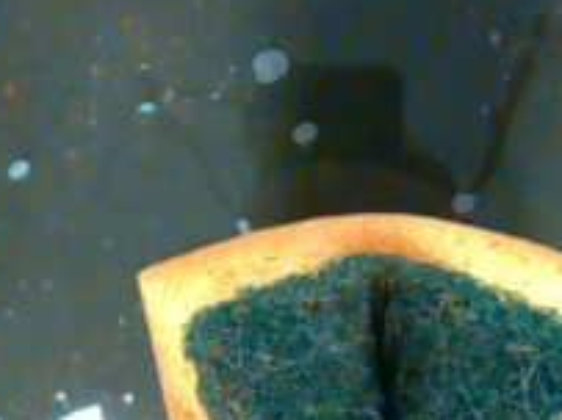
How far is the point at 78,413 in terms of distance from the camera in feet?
0.565

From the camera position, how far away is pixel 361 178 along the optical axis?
165 millimetres

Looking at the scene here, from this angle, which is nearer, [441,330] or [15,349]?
[441,330]

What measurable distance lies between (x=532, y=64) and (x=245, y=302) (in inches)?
3.54

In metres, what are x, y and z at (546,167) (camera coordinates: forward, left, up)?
(0.164, -0.049, 0.008)

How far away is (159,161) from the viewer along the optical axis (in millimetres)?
167

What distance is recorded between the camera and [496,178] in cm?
16.4

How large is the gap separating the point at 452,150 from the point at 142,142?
5.6cm

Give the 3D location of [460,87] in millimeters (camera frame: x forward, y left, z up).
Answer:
(163, -33, 22)

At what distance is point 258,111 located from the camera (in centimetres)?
16.5

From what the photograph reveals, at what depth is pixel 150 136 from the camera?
166 millimetres

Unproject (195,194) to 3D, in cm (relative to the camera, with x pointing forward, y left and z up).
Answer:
(16.7, 1.5, 0.3)

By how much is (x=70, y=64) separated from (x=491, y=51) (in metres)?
0.075

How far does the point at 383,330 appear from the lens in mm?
92

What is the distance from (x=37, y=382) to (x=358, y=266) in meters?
0.096

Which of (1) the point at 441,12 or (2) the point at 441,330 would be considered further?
(1) the point at 441,12

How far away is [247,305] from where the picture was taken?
0.316 ft

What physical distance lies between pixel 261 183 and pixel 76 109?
0.116 ft

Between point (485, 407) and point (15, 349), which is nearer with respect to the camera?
point (485, 407)

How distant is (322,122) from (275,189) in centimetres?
1.5

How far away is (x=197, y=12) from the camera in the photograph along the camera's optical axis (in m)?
0.164
